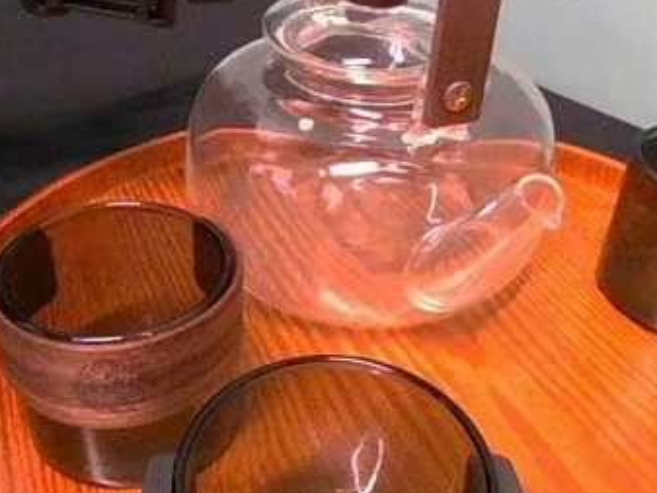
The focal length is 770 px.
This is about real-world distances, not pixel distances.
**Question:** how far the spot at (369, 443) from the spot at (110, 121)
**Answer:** Between the spot at (369, 443) and the spot at (110, 121), the distance is 296 millimetres.

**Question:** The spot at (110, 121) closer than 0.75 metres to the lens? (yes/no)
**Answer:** Yes

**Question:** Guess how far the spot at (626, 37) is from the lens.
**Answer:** The depth of the spot at (626, 37) is 446 millimetres.

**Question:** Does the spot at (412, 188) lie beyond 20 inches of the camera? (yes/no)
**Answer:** No

